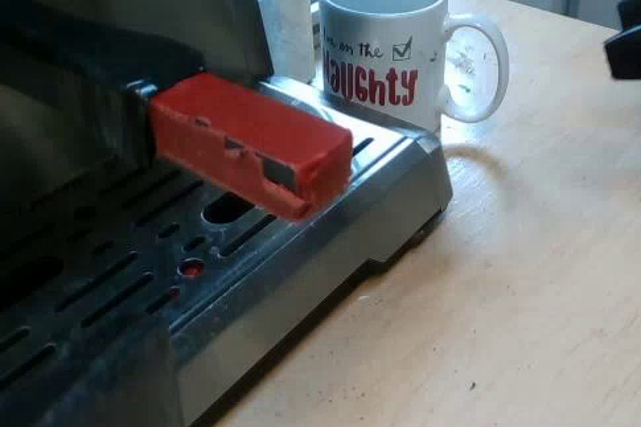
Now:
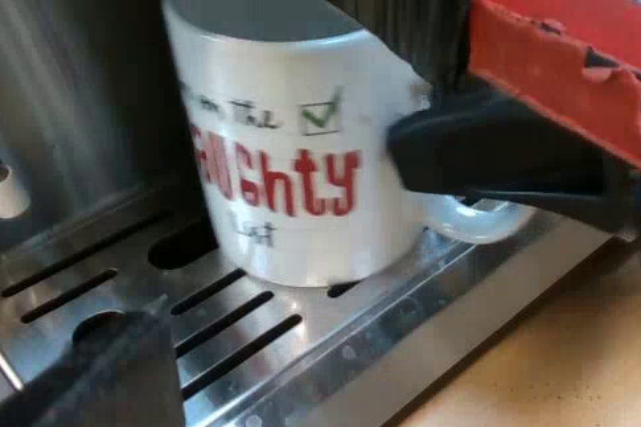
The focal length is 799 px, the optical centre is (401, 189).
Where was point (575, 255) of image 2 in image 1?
[337, 278]
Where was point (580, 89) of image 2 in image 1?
[227, 163]
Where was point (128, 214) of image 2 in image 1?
out of view
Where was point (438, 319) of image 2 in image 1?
[210, 348]
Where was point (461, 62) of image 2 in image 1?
[151, 149]
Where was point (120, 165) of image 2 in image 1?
out of view
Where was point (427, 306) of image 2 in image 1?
[199, 338]
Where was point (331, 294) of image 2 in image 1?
hidden
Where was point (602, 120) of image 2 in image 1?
[243, 184]
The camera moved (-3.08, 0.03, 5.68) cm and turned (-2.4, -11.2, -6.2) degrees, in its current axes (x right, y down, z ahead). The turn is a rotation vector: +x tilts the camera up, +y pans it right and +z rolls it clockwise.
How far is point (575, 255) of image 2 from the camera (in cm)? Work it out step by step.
Same point in image 1: (337, 278)
Lens distortion: small
Corrected for the turn = (337, 278) rotated by (2.4, 11.2, 6.2) degrees = (486, 245)
Disparity in x = 486 - 575 = -89 px
Pixels from centre = 486 - 401 = 85 px
Depth = (focal length * move right - pixels from centre * move ahead) / disparity = (799 * (-3.08) - 85 * 5.68) / (-89) = (-2460.92 - 482.8) / (-89) = -2943.72 / (-89) = 33.1 cm
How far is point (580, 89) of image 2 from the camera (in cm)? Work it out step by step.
Same point in image 1: (227, 163)
Lens distortion: small
Corrected for the turn = (227, 163) rotated by (2.4, 11.2, 6.2) degrees = (391, 120)
Disparity in x = 391 - 580 = -189 px
Pixels from centre = 391 - 401 = -10 px
Depth = (focal length * move right - pixels from centre * move ahead) / disparity = (799 * (-3.08) - (-10) * 5.68) / (-189) = (-2460.92 - (-56.8)) / (-189) = -2404.12 / (-189) = 12.7 cm
